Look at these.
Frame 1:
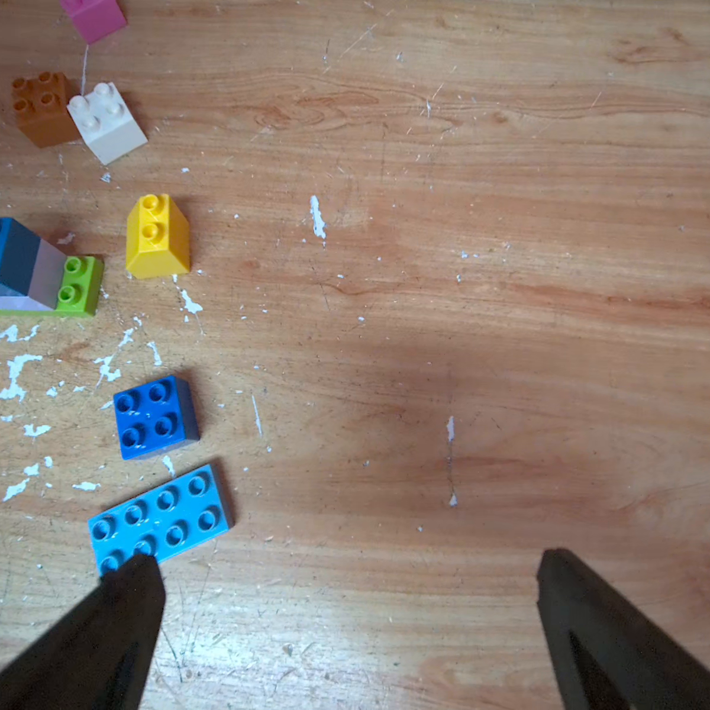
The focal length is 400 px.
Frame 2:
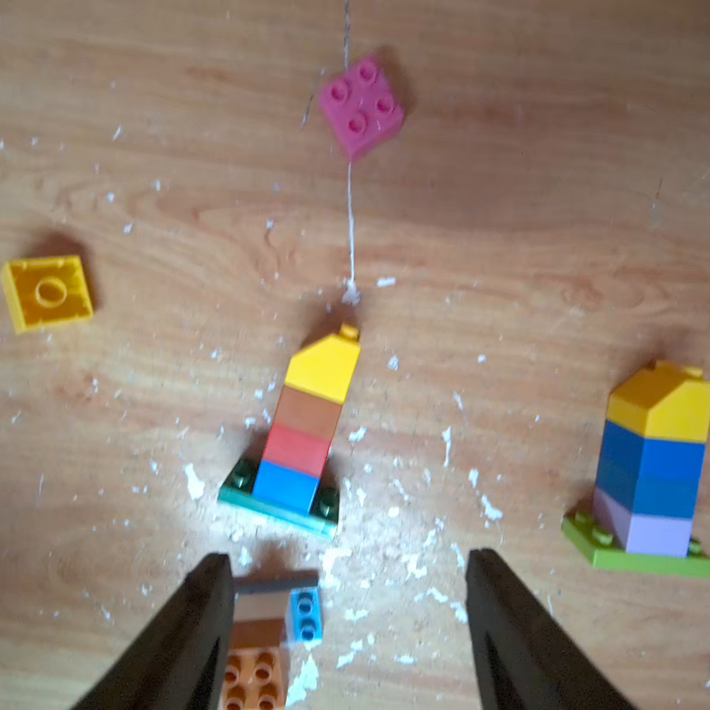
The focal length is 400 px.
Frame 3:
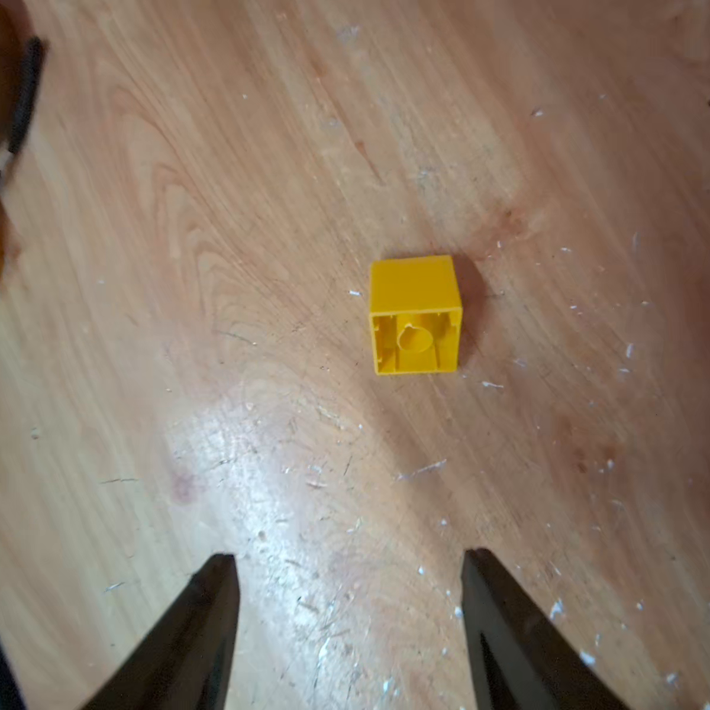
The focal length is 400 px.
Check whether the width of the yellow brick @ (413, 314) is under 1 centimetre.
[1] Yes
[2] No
[2]

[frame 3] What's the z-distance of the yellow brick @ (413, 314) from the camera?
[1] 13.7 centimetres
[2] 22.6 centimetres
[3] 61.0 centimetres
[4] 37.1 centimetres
[1]

